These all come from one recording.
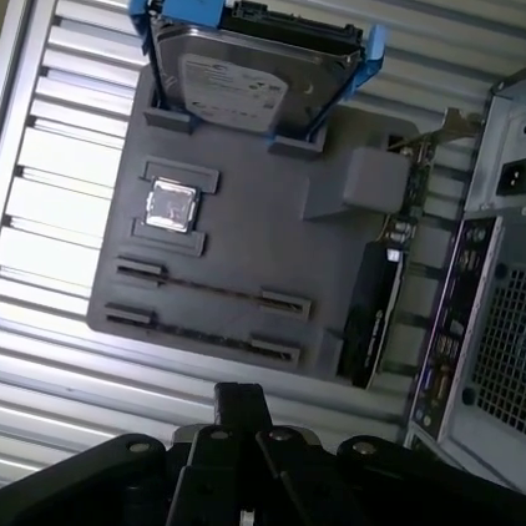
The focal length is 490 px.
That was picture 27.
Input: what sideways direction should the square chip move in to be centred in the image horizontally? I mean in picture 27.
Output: right
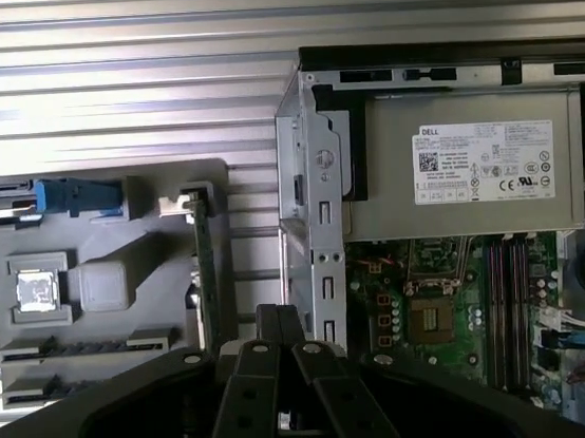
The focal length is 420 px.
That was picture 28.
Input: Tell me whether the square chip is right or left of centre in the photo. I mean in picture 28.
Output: right
